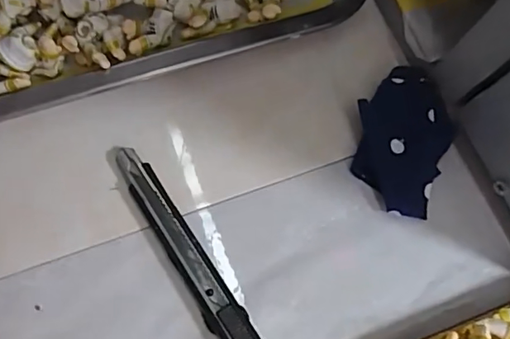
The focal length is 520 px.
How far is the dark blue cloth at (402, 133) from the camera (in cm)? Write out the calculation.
Endpoints: (404, 65), (404, 217)
Physical span ≈ 7.6 cm
Apparent span = 217 - 65 = 152 px
Depth = focal length · physical span / apparent span = 520 · 7.6 / 152 = 26.0 cm
